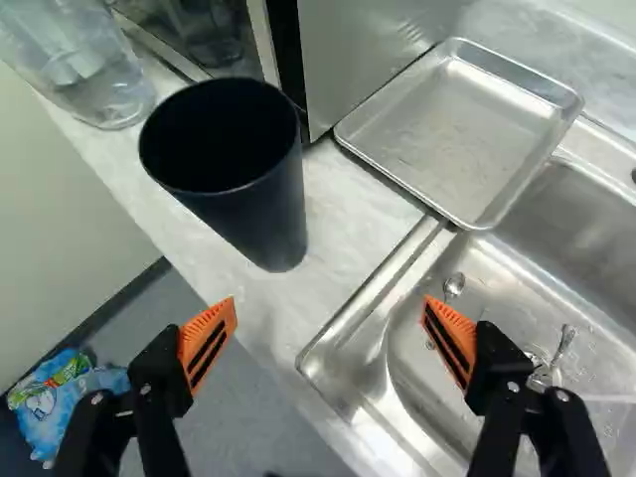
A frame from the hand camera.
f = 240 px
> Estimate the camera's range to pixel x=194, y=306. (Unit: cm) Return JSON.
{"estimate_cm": 111.7}
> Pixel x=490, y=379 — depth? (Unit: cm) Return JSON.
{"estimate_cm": 10.9}
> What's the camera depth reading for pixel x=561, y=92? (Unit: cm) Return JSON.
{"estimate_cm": 34.9}
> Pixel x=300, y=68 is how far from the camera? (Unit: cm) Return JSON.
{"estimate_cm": 21.5}
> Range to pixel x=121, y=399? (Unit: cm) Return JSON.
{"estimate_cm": 10.3}
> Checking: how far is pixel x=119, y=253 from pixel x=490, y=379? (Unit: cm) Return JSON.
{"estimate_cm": 127.7}
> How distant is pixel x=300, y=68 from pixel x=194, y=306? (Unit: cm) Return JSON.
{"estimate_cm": 116.8}
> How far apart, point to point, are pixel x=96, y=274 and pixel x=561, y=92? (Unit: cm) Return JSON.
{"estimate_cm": 147.7}
